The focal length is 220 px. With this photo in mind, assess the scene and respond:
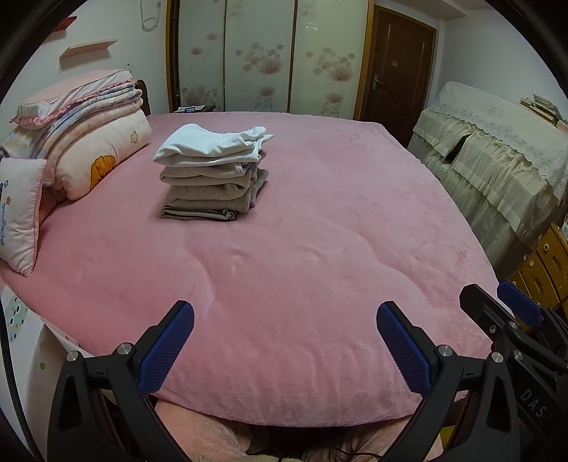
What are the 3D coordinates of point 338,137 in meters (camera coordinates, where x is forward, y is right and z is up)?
(1.090, 0.308, 0.579)

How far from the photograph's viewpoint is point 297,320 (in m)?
0.361

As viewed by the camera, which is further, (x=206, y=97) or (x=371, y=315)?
(x=206, y=97)

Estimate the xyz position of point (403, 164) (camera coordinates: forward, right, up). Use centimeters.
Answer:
(86.7, 56.7, 36.0)

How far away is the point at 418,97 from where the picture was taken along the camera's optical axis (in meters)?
2.091

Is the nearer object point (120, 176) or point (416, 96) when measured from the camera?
point (120, 176)

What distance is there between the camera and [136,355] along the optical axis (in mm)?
64

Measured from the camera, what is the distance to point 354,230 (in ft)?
1.748

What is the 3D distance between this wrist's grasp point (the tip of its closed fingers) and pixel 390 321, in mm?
65

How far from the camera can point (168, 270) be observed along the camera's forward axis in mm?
415

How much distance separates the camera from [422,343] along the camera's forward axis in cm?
7.3

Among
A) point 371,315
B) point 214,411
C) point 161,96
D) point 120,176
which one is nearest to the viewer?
point 214,411

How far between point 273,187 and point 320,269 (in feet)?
1.073

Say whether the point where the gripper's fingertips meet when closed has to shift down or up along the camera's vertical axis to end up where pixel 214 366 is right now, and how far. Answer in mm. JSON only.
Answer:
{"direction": "down", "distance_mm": 165}

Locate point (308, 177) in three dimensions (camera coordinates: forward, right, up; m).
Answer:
(0.713, 0.085, 0.214)

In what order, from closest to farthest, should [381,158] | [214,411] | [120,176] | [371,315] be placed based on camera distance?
[214,411], [371,315], [120,176], [381,158]

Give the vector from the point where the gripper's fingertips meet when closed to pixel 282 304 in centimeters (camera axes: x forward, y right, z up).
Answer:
(25.1, 0.0, -7.8)

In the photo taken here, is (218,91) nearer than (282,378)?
No

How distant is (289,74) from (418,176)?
179.6 cm

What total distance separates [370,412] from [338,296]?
0.231 m

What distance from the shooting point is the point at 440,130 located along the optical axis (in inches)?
49.02

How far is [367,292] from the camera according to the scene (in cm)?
40.5

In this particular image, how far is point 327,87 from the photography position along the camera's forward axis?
71.37 inches

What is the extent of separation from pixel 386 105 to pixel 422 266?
2.859 m

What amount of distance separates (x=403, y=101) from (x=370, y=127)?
1692mm

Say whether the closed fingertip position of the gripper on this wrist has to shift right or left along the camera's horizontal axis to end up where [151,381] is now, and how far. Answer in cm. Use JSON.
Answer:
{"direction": "left", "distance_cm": 5.4}

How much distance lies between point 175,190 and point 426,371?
593 millimetres
